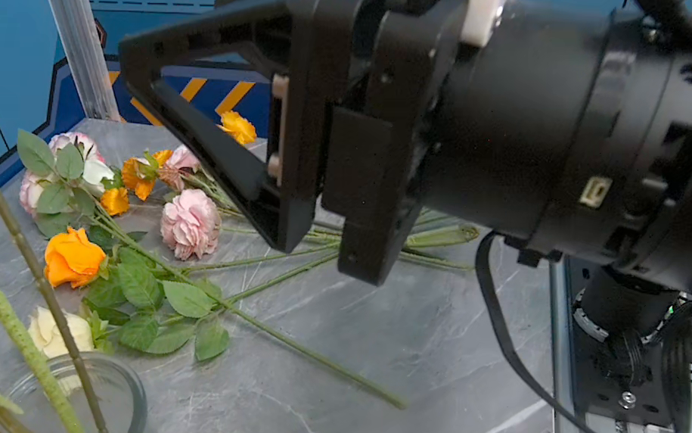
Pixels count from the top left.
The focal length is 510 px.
Prompt: Of point x=601, y=362 and point x=224, y=18, which is a longer way from the camera?
Options: point x=601, y=362 | point x=224, y=18
Response: point x=601, y=362

Prompt: Of point x=429, y=178 and point x=312, y=31, which is a longer way from the camera?
Options: point x=429, y=178 | point x=312, y=31
Response: point x=429, y=178

Prompt: Point x=552, y=122 — depth?
Options: 28 cm | 14 cm | 7 cm
Response: 14 cm

Prompt: depth from camera for point x=477, y=99
Options: 7 cm | 14 cm
Response: 14 cm

Prompt: How far off is point x=349, y=34 from whoever took this picture?
Options: 25 cm | 12 cm | 51 cm | 105 cm
Response: 12 cm

Prompt: what's the real distance point x=312, y=31 to point x=477, y=99
Options: 9 cm | 2 cm | 18 cm | 5 cm
Response: 5 cm

Prompt: I'm wondering how far point x=429, y=178 is from point x=224, y=18.
Options: 13 cm | 7 cm | 3 cm
Response: 7 cm

